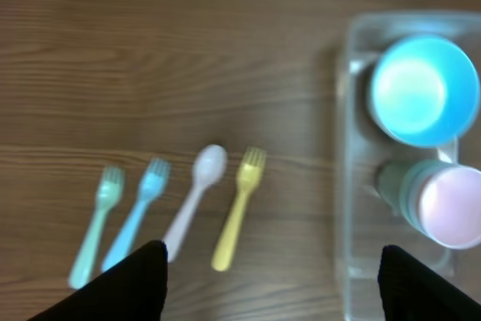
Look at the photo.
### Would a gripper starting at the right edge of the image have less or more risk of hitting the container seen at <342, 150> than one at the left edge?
more

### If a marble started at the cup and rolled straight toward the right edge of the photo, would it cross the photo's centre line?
no

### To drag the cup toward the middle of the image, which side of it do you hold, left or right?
left

